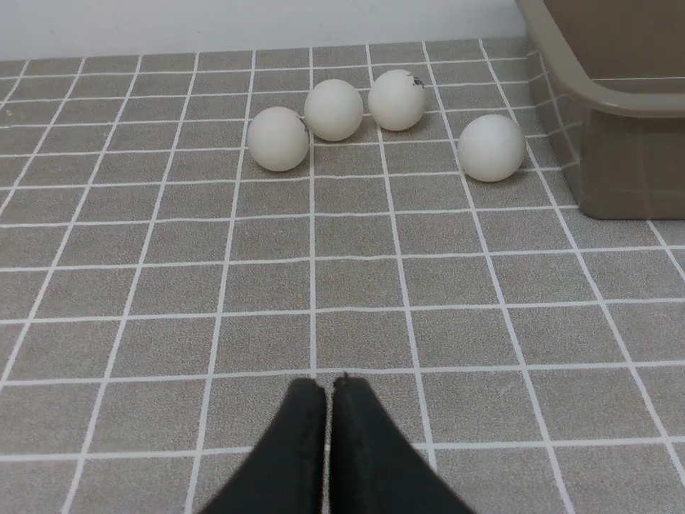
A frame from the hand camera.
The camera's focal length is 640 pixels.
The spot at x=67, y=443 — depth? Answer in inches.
10.4 in
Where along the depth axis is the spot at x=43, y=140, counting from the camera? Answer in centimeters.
44.4 cm
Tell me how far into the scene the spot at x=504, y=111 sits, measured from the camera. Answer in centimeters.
47.6 cm
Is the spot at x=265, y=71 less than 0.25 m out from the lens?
Nope
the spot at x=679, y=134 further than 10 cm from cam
Yep
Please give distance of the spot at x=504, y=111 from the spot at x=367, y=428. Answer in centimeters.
41.9 cm
